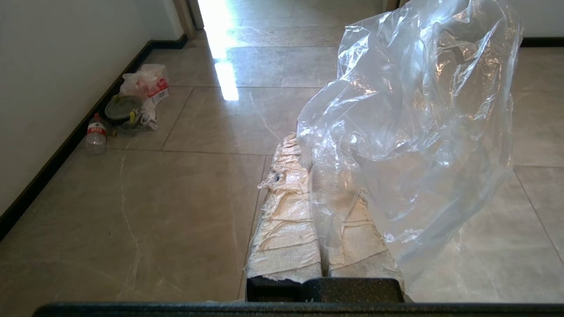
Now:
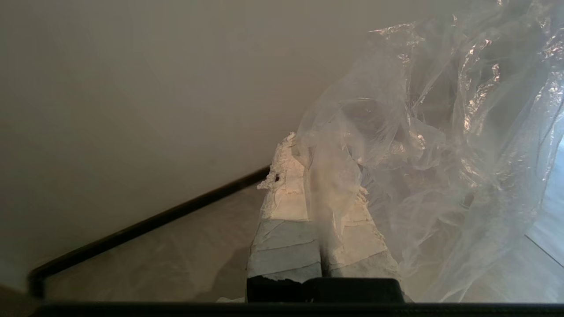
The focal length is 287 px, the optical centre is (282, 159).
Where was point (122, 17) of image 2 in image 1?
out of view
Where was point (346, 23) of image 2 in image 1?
out of view
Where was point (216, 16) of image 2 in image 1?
out of view
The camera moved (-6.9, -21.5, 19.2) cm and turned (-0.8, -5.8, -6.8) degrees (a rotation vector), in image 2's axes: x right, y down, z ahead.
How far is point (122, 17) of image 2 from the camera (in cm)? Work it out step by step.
Same point in image 1: out of view, so can't triangulate
Estimated depth: about 51.5 cm
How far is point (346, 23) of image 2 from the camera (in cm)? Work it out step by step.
Same point in image 1: out of view, so can't triangulate
Estimated depth: about 67.8 cm
